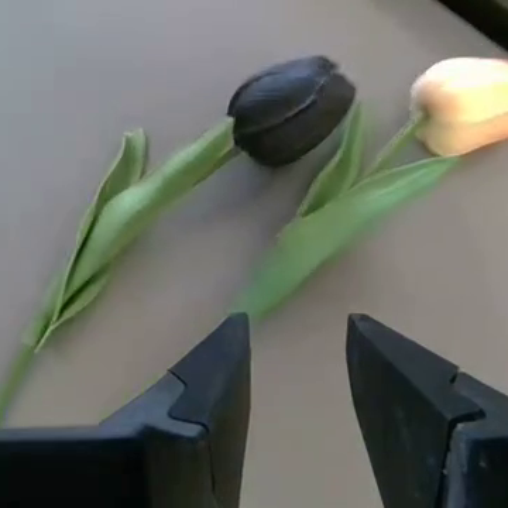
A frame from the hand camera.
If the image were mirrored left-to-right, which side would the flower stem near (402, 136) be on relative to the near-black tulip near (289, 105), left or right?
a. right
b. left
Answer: b.
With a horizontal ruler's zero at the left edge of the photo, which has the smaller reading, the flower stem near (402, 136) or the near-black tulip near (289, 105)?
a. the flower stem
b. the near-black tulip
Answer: b.
